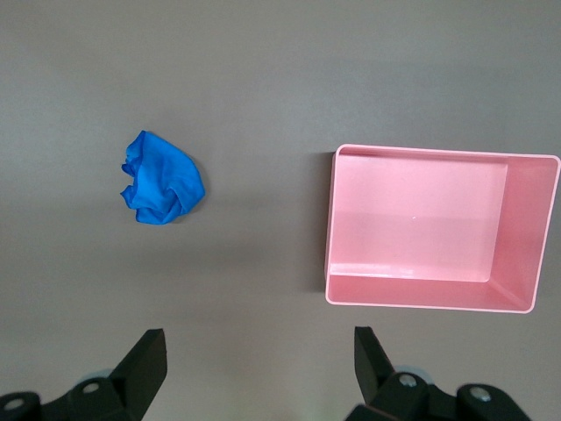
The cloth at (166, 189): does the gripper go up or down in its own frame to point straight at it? It's up.
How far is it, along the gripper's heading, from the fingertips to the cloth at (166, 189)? Approx. 0.392m.
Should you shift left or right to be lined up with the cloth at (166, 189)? The answer is left.
